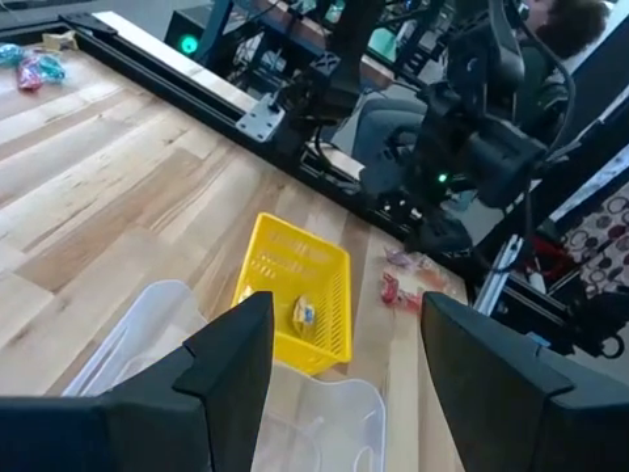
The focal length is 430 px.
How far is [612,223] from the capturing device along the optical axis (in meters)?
2.65

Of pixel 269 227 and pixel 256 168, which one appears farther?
pixel 256 168

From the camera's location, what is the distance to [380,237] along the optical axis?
66.5cm

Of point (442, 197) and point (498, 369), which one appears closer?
point (498, 369)

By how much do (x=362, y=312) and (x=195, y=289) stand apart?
0.20 m

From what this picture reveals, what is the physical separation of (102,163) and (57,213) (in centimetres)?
10.0

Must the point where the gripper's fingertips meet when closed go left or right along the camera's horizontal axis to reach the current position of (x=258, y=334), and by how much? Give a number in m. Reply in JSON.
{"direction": "left", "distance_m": 0.021}

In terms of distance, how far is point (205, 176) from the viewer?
0.55 meters

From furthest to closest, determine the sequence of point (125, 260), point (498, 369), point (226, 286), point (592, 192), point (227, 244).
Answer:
point (592, 192) → point (227, 244) → point (226, 286) → point (125, 260) → point (498, 369)

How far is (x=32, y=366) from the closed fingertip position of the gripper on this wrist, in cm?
28.8

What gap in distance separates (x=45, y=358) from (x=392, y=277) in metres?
0.42

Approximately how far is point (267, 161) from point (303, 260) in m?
0.23

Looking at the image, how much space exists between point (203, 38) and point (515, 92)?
147.4 centimetres

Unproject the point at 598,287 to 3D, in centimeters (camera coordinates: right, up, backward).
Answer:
(164.8, -30.0, -244.2)

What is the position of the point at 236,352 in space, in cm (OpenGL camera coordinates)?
(-1.3, -2.0, -7.2)

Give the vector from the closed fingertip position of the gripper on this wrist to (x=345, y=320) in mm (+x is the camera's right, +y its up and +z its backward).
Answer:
(19, -59, -289)

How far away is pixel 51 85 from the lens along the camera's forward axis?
526mm

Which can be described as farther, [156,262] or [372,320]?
[372,320]

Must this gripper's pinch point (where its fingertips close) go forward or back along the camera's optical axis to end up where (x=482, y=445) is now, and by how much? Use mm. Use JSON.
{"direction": "back", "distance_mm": 33}

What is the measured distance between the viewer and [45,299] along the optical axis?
1.093ft

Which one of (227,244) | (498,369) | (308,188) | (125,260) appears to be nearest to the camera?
(498,369)

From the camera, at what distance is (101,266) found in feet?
1.25

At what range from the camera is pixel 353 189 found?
0.67m

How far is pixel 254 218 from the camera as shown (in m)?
0.54

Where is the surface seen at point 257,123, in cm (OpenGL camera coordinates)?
(-9.1, 17.8, -67.6)

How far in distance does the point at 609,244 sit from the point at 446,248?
8.684 ft

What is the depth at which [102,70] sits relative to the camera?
611 mm
